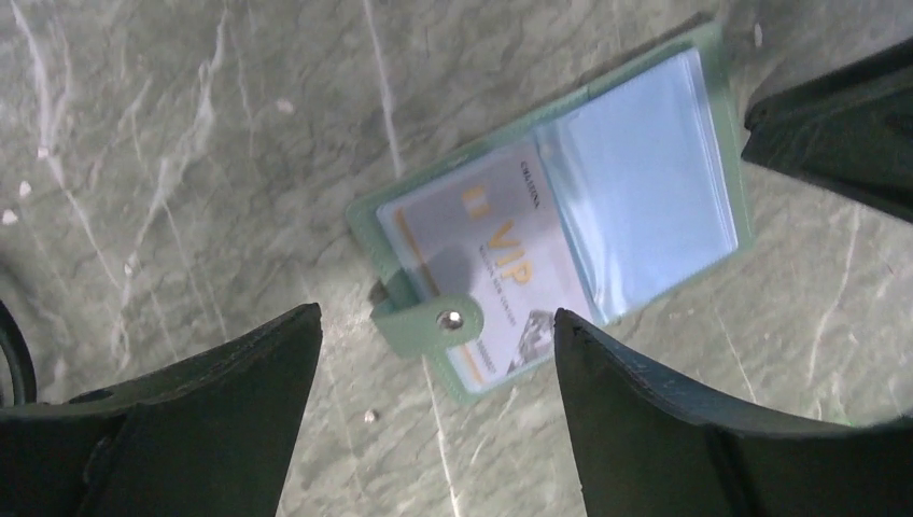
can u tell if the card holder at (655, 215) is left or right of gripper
Right
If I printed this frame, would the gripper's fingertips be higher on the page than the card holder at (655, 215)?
No
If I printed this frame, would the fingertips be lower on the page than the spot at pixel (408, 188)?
Yes
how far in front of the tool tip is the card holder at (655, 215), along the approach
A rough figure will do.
6 cm
